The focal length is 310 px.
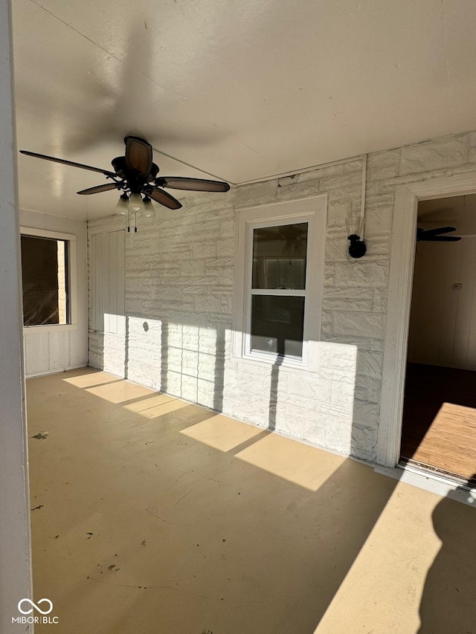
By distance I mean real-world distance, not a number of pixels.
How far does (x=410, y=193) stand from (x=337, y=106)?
3.02ft

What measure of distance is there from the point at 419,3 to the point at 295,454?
2857 millimetres

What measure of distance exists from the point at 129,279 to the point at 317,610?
421 cm

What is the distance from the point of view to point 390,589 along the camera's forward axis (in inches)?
59.0

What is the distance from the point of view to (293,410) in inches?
120

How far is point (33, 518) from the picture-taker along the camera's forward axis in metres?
1.92

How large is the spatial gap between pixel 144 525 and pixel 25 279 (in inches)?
170

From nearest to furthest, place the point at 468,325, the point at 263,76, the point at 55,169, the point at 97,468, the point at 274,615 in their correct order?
the point at 274,615 < the point at 263,76 < the point at 97,468 < the point at 55,169 < the point at 468,325

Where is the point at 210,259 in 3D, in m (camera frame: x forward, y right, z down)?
(3.62, -0.32, -0.66)

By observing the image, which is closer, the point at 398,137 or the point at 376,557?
the point at 376,557

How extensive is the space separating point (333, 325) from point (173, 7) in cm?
228

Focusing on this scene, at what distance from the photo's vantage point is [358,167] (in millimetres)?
2590

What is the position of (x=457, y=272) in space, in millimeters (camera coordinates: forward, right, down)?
(5730, 3995, -814)

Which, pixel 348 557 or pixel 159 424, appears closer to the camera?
pixel 348 557

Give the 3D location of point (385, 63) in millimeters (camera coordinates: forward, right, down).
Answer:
(1510, 709, -1219)

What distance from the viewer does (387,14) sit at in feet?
4.12

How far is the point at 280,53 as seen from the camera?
146 centimetres

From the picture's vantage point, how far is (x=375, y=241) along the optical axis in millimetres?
2523

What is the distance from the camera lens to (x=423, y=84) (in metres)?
1.65

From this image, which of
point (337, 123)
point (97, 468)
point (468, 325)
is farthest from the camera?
point (468, 325)

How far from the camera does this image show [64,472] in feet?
7.93

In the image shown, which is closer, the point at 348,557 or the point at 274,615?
the point at 274,615

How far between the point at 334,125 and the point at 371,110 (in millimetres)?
251
